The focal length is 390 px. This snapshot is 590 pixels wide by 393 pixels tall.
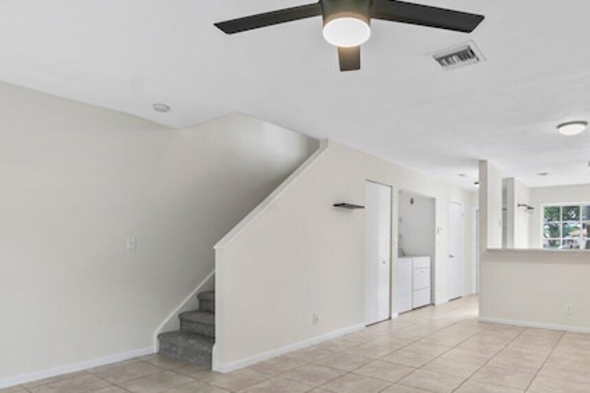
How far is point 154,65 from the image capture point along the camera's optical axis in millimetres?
3106

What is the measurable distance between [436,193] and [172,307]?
191 inches

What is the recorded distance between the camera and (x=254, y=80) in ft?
10.7

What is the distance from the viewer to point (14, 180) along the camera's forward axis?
11.9 ft

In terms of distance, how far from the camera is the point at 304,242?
4478mm

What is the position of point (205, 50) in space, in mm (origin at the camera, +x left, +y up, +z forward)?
(563, 957, 2817)

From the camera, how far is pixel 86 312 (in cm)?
392

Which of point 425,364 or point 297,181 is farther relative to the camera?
point 297,181

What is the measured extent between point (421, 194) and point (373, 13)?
205 inches

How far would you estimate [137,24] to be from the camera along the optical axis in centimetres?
254

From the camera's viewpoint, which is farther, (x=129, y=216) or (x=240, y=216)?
(x=240, y=216)

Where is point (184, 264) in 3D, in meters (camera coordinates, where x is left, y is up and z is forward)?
(1.25, -0.82, 4.79)

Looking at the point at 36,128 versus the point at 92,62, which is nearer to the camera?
the point at 92,62

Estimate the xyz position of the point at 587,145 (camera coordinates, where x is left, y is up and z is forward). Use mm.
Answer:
(-3709, 646, 4531)

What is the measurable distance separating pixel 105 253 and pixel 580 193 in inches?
341

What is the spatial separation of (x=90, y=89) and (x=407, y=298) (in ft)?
16.7

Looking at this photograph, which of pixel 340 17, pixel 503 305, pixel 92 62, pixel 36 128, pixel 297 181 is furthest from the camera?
pixel 503 305

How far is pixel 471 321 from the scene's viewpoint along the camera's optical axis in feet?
17.7

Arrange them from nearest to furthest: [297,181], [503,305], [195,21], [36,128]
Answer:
[195,21], [36,128], [297,181], [503,305]

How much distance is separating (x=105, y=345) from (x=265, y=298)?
1.58 meters

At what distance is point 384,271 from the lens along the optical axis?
18.7ft

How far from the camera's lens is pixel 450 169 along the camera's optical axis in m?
6.28

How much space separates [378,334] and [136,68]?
3887mm
